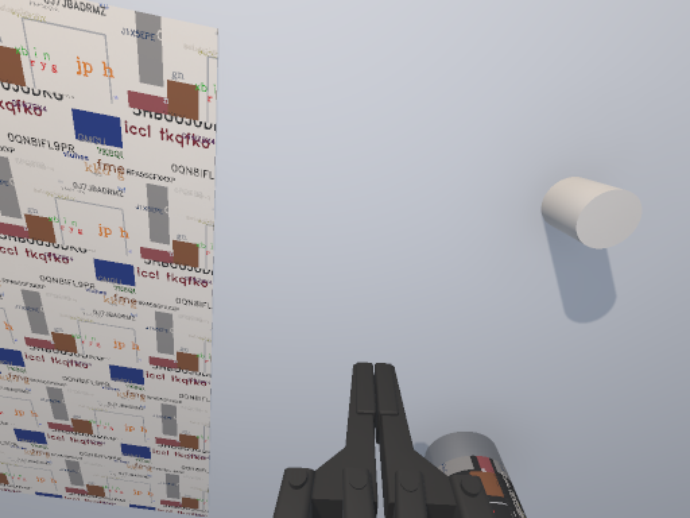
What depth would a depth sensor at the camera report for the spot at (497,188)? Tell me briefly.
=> I'd say 13.5 centimeters.
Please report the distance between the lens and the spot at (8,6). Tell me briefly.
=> Around 11.2 centimeters.
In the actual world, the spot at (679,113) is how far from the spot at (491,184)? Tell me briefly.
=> It comes to 7.0 centimeters.
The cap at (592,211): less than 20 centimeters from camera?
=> yes
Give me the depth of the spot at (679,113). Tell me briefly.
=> It's roughly 12.2 centimeters from the lens.
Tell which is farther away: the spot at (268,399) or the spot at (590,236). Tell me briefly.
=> It would be the spot at (268,399).
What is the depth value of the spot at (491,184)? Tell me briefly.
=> That's 13.4 centimeters.
